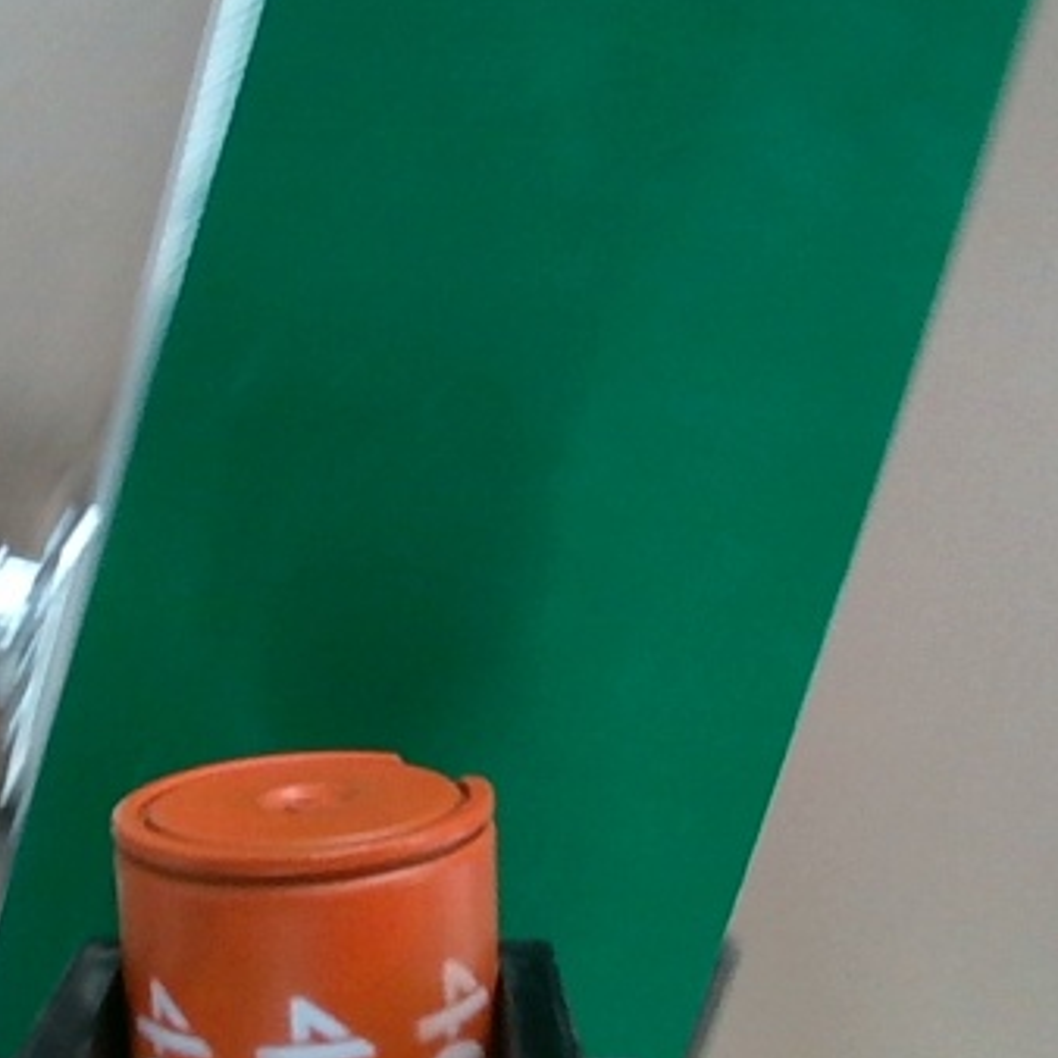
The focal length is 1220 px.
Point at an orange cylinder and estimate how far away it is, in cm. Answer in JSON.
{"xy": [311, 1006], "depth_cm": 12.9}
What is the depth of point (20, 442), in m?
0.265
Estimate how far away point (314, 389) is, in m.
0.212
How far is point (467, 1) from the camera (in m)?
0.208
